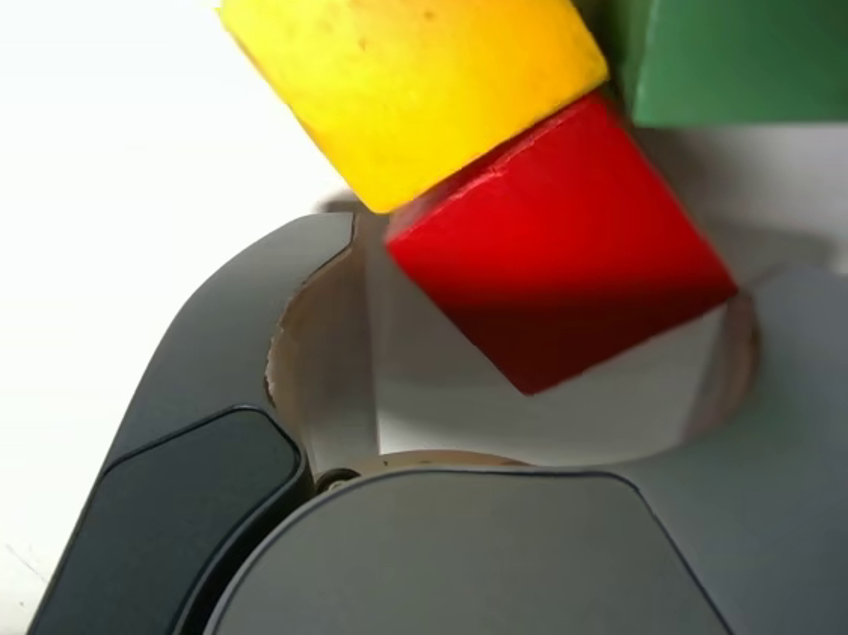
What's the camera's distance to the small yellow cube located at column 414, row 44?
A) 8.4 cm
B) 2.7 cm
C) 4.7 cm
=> A
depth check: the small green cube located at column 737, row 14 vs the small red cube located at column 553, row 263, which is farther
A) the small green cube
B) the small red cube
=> B
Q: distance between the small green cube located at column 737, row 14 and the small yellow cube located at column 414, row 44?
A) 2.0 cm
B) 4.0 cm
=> B
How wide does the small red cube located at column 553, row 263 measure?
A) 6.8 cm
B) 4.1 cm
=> B
